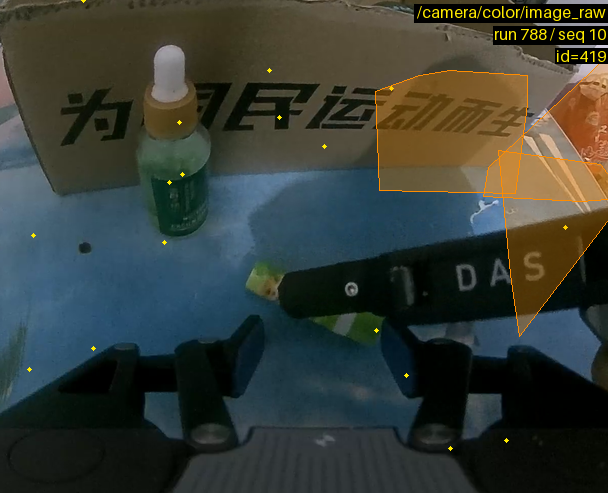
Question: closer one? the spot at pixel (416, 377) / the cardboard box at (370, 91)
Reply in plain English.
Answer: For the spot at pixel (416, 377) versus the cardboard box at (370, 91), closer to the camera is the spot at pixel (416, 377).

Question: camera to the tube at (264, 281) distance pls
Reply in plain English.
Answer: Seen from the camera, the tube at (264, 281) lies at a depth of 181mm.

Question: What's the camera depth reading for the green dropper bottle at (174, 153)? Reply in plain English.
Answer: Seen from the camera, the green dropper bottle at (174, 153) lies at a depth of 139mm.

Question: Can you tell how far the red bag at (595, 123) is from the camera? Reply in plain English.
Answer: The photo places the red bag at (595, 123) at a depth of 906mm.

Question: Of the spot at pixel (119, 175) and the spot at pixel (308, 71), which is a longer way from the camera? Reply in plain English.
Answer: Between the spot at pixel (119, 175) and the spot at pixel (308, 71), the one lying at greater depth is the spot at pixel (119, 175).

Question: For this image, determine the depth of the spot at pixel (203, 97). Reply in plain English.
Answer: The camera is separated from the spot at pixel (203, 97) by 151mm.

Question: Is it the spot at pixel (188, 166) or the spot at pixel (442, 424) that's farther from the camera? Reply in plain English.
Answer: Ranking the spot at pixel (188, 166) and the spot at pixel (442, 424) by depth, the farther comes out as the spot at pixel (188, 166).

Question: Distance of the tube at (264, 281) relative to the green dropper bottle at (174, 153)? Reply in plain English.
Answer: The distance separating the green dropper bottle at (174, 153) and the tube at (264, 281) is roughly 75mm.

